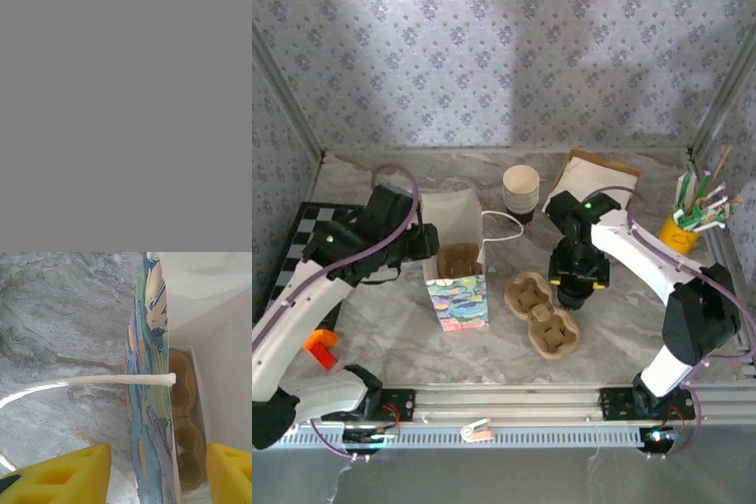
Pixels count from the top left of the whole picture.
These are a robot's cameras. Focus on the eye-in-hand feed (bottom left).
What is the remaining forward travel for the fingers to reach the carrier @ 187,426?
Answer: Roughly 19.2 centimeters.
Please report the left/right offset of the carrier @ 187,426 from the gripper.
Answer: Right 4.6 centimeters.
